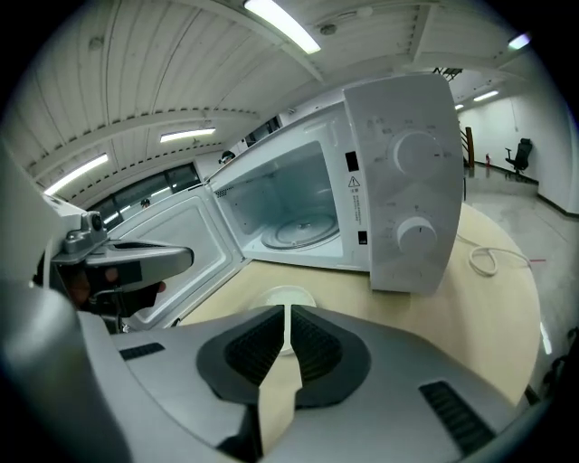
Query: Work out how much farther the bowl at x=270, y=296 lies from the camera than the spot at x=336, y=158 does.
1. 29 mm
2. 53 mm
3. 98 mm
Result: 2
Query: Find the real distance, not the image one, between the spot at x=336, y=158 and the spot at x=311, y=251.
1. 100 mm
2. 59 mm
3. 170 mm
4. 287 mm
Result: 3
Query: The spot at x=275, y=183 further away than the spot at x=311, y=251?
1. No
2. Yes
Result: 2
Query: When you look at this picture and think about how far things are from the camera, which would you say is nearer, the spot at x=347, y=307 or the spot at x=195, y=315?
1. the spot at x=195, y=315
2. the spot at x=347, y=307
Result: 2
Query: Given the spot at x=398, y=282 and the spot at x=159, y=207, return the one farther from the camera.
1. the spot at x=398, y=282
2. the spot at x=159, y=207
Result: 2
